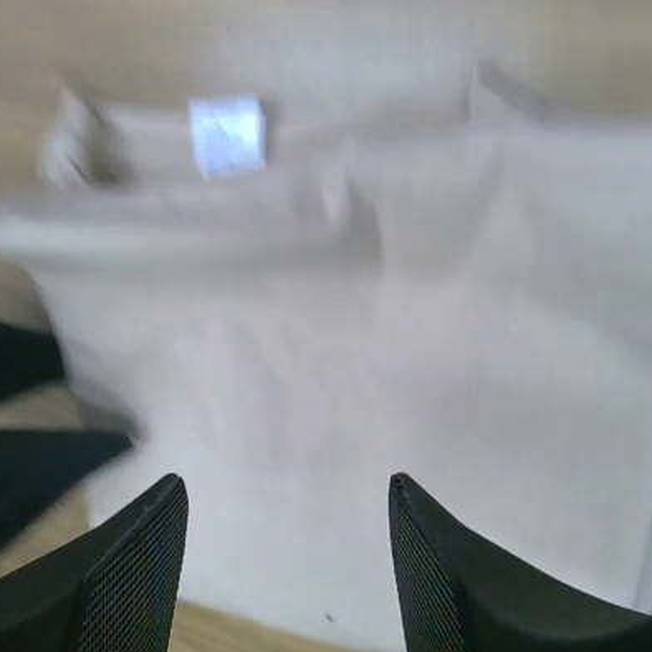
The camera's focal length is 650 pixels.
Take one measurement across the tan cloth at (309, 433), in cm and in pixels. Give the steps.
Physical span ≈ 21.6 cm
Edges: (274, 626), (367, 121)
Apparent span = sqrt((367 - 274)^2 + (626 - 121)^2) = 513 px
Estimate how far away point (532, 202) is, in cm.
21.1
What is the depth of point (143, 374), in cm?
27.8
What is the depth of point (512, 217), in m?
0.22
